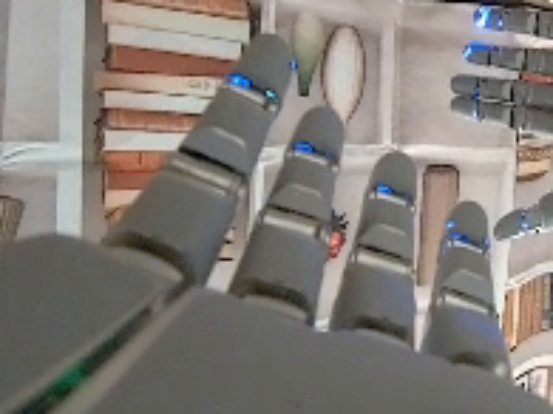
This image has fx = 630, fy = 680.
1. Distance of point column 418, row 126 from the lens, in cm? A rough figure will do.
About 82 centimeters from the camera.
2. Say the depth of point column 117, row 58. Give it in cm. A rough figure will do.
That's 65 centimeters.
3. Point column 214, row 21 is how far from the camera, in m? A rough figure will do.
0.67 meters.
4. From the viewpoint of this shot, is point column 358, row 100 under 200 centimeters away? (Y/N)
Y
